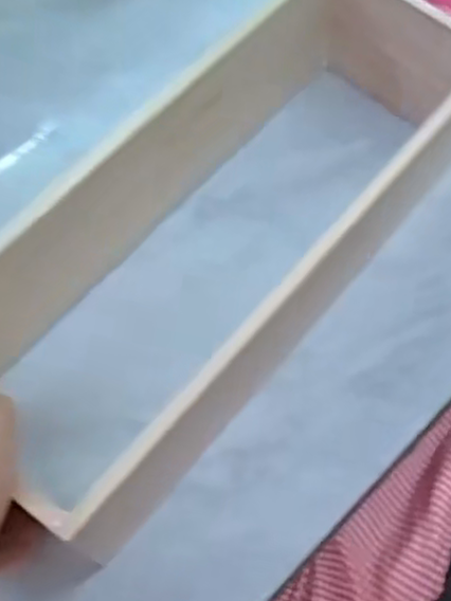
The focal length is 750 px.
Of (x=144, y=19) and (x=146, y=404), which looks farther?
(x=144, y=19)

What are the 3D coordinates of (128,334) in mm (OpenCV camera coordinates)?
(-54, 20, 439)

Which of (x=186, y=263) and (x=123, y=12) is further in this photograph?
(x=123, y=12)

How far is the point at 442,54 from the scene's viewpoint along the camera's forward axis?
0.437m

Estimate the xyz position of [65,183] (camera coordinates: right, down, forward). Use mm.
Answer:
(-98, -72, 488)

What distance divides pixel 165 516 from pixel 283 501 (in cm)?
6.2

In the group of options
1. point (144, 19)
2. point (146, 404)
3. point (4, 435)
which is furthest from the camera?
point (144, 19)

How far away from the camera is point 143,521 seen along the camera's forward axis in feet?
1.290

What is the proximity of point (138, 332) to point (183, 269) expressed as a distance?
48 millimetres

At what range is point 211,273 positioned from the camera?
1.502ft

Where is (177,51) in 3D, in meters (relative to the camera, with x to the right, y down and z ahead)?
(-0.032, -0.176, 0.553)

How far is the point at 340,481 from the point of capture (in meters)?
0.398

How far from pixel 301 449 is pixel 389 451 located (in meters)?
0.048

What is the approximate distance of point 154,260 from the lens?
456 millimetres

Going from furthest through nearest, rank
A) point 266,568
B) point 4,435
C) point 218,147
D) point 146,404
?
point 218,147 → point 146,404 → point 266,568 → point 4,435

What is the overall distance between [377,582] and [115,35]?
1.336ft

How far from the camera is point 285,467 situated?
0.405 metres

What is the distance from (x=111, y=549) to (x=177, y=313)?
0.450 feet

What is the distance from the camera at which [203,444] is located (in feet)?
1.354

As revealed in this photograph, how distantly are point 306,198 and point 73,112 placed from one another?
16.6 cm

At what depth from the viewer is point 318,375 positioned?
42.3 centimetres

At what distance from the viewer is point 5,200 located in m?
0.488

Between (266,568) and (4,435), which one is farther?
(266,568)
